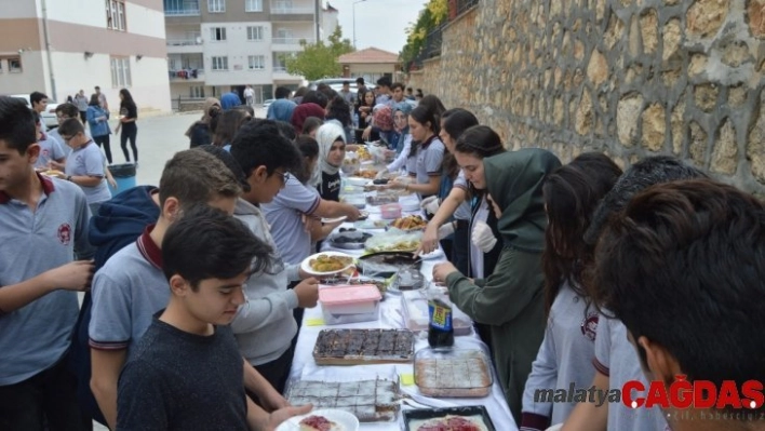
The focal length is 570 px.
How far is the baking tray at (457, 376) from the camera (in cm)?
234.9
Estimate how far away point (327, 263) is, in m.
3.477
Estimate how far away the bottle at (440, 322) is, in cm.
260.5
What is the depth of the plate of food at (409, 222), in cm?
479.7
